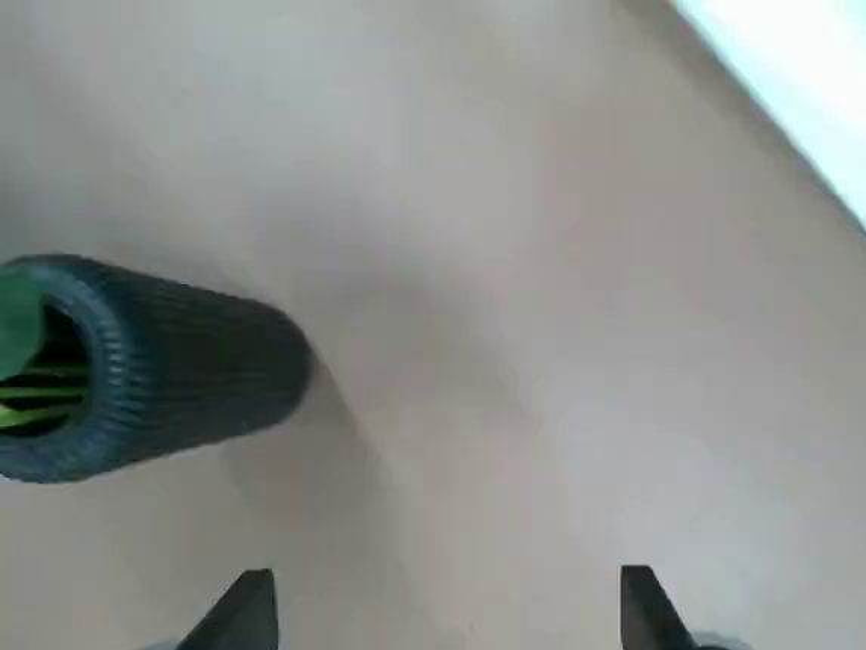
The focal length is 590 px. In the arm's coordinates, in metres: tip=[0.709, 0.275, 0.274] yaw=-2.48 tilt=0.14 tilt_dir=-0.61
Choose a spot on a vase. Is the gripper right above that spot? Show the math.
Vase: pixel (167, 371)
Spot straight below the gripper: (491, 448)
Gap right in the image ≈ -0.139 m
Gap up in the image ≈ 0.055 m
Image right, in the arm's axes = (cos(yaw), sin(yaw)) = (cos(-2.48), sin(-2.48)) = (-0.789, -0.614)
Image up, in the arm's axes = (-sin(yaw), cos(yaw)) = (0.614, -0.789)
Move = gap right × image right + gap up × image up = -0.139 × (-0.789, -0.614) + 0.055 × (0.614, -0.789) = (0.143, 0.042) m
Target = tip + move = (0.709, 0.275) + (0.143, 0.042) = (0.852, 0.317) m
Distance to move = √(0.143² + 0.042²) = 0.149 m
Lined up (within 0.02 m)? 0.149 ≥ 0.02, so no
